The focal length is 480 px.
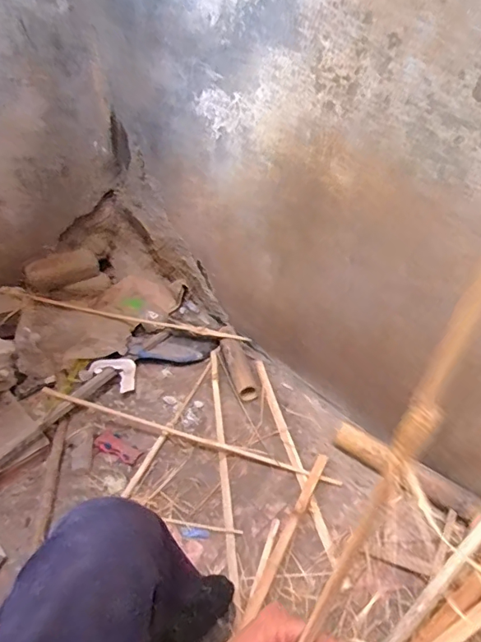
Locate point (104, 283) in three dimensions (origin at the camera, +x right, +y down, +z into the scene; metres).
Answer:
(-0.442, -0.125, 1.563)

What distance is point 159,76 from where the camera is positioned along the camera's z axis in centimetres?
116.6

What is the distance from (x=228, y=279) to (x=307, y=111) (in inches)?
22.31

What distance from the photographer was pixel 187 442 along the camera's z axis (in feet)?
3.901

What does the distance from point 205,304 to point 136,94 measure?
25.13 inches

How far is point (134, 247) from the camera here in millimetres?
1626

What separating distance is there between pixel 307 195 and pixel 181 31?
478 mm

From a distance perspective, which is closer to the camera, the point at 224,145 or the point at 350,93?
the point at 350,93

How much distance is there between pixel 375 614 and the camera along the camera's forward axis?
2.992 ft

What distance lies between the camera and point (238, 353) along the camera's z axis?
1.368m

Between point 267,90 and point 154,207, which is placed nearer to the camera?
point 267,90

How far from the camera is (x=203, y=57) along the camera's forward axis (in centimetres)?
104.2

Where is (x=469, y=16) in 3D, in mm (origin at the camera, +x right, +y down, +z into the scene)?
(315, -419, 619)

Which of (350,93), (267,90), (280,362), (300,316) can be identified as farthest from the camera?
(280,362)

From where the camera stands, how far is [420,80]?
0.721m

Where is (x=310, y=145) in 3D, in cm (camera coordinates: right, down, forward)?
(14.1, -35.3, 93.7)

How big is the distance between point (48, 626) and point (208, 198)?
0.981m

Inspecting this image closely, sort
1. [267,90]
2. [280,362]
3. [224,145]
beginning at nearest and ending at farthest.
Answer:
[267,90]
[224,145]
[280,362]

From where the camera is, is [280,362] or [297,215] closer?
[297,215]

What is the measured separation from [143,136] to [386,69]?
79.4cm

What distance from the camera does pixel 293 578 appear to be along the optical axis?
0.967 m

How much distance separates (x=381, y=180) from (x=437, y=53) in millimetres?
231

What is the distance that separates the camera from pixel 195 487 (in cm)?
110.3
